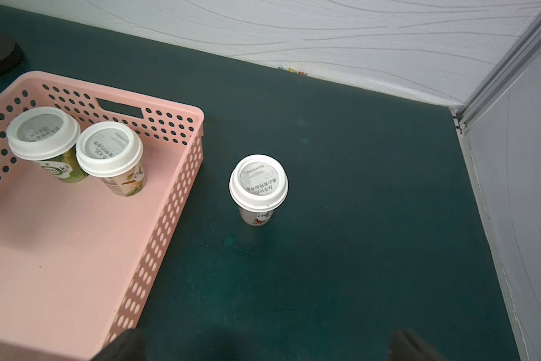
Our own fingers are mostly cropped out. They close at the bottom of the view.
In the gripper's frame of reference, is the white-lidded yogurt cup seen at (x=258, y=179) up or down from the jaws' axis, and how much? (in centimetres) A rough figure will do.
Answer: down 3
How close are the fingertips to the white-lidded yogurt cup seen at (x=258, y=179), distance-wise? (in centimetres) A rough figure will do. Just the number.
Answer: 24
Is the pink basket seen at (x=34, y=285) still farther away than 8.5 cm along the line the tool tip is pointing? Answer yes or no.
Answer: Yes
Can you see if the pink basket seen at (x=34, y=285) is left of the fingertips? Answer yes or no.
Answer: Yes
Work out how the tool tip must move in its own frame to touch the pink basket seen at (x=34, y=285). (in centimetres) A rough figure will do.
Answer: left 27, down 13 and forward 16
